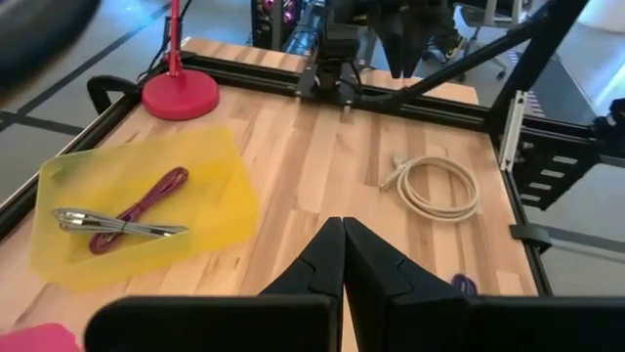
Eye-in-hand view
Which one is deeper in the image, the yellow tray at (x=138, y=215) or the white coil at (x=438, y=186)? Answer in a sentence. The white coil is deeper.
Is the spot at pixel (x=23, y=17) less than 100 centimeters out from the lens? No.
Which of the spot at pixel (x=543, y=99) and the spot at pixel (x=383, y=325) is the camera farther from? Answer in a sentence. I'd go with the spot at pixel (x=543, y=99).
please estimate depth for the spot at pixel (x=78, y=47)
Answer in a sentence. I'd say 240.4 centimeters.
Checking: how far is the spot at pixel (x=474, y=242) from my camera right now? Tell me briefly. 48.3 centimeters, roughly.
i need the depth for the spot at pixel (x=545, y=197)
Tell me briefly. Roughly 75.8 centimeters from the viewpoint.
